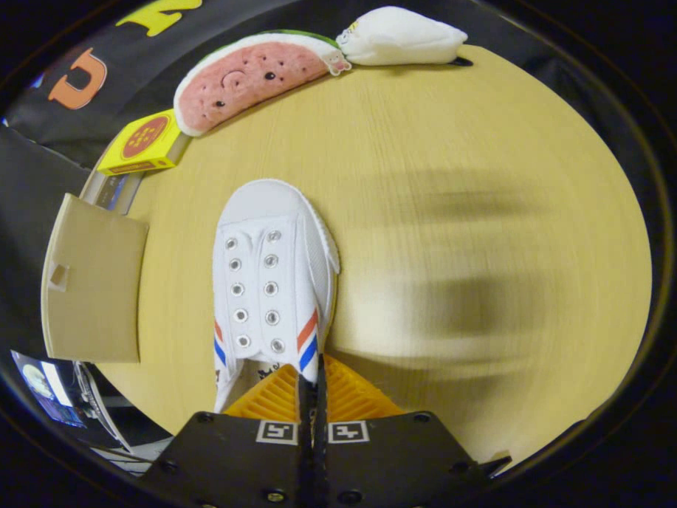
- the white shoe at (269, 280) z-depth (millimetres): 139
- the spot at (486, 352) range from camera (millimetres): 121
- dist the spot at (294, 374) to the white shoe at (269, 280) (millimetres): 66
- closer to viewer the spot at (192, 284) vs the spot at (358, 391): spot at (358, 391)
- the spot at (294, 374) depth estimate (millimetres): 117
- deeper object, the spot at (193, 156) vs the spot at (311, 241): spot at (193, 156)
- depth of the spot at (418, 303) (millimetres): 147
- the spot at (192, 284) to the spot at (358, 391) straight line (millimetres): 221
